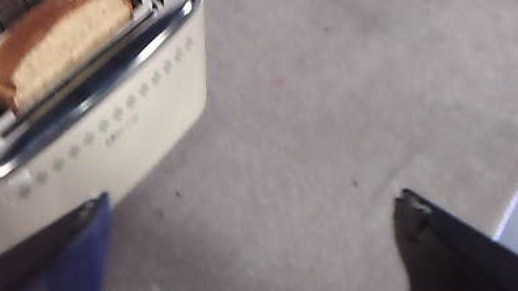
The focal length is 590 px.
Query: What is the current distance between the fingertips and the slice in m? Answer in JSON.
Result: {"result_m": 0.301}
